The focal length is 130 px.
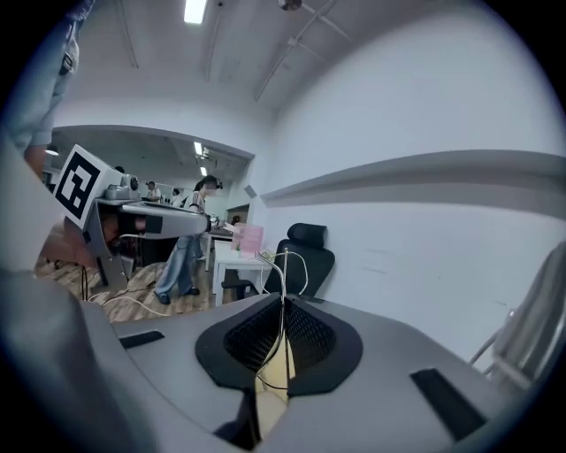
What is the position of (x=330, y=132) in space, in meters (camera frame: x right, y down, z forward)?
(0.323, -0.675, 0.801)

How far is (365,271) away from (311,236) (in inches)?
16.26

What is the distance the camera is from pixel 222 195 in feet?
17.539

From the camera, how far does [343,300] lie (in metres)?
0.701

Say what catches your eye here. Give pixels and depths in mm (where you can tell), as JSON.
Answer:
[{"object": "black chair", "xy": [306, 247], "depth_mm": 951}, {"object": "glasses", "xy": [283, 274]}]

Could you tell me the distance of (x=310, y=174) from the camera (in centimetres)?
92.8

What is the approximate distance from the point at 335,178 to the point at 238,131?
5.757 ft

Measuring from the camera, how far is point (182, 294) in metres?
1.291

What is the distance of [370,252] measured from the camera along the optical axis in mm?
625

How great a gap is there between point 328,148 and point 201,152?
3.700 meters

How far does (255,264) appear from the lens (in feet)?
3.557

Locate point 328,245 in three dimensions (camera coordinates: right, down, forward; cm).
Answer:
(30.1, 12.2, 88.5)

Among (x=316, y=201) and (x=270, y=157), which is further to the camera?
(x=270, y=157)

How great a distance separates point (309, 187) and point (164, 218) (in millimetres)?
1101

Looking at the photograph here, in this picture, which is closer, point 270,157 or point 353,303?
point 353,303

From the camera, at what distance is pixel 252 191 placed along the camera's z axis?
1.937m

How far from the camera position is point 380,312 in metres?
0.506

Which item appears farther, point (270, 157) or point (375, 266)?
point (270, 157)
